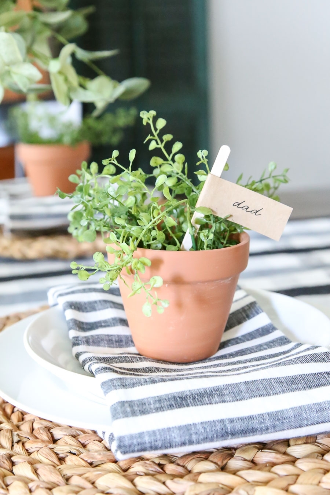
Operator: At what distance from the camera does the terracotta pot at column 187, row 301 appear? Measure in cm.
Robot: Estimated at 54.8 centimeters.
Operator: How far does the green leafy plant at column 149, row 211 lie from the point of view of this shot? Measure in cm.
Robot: That's 55.4 centimeters.
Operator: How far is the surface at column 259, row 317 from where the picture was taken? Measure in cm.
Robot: Close to 61.8 centimeters.
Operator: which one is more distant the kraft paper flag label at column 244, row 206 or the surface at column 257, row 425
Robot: The kraft paper flag label at column 244, row 206 is further.
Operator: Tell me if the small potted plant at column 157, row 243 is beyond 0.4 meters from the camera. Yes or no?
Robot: yes
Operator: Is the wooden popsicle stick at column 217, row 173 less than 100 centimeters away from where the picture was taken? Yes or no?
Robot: yes
